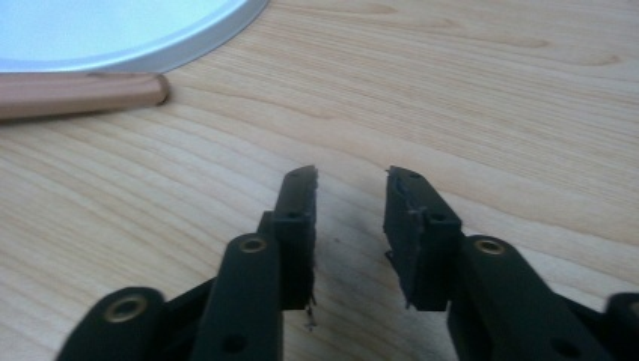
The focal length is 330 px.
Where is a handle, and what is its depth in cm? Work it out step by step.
Pixel: (80, 94)
Opposite edges: (84, 72), (84, 112)
Apparent size = 112 - 72 = 40 px
True size: about 1.7 cm
Depth = focal length * true size / apparent size = 330 * 1.7 / 40 = 14.0 cm
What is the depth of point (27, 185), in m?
0.131
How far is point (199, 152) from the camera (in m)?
0.139
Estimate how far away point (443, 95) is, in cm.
15.5
